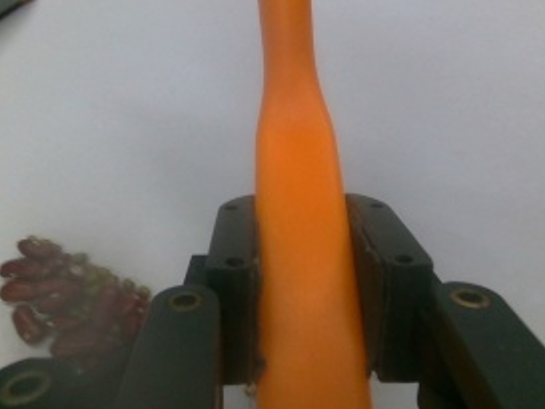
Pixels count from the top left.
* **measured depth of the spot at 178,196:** 7.1 inches
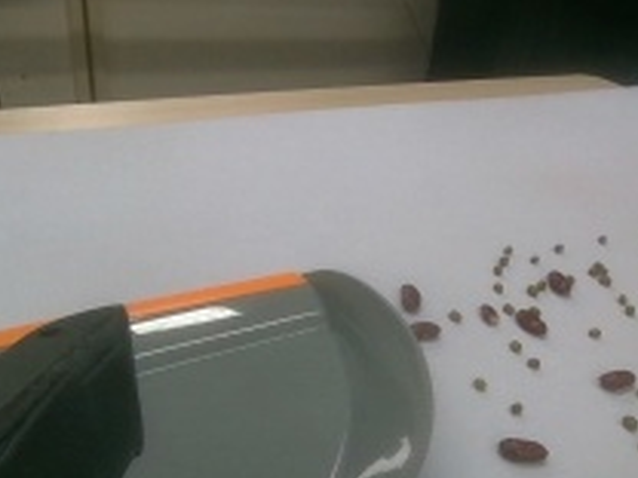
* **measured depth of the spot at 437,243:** 13.0 inches
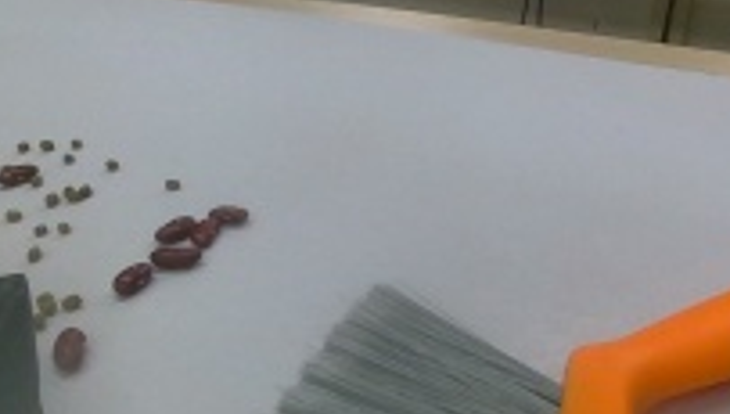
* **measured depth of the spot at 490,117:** 13.9 inches
